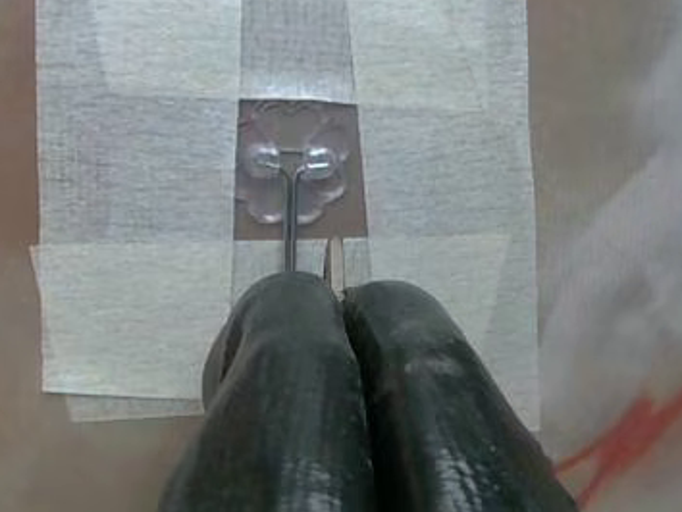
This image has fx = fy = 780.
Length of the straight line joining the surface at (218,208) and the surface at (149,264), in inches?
approx 0.7 inches

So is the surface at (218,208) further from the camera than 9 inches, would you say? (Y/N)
N

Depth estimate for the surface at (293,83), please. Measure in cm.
It's about 14.2 centimeters away.

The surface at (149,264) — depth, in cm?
Roughly 14.3 centimeters.

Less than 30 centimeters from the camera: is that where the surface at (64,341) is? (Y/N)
Y

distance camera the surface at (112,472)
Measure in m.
The depth is 0.151 meters.

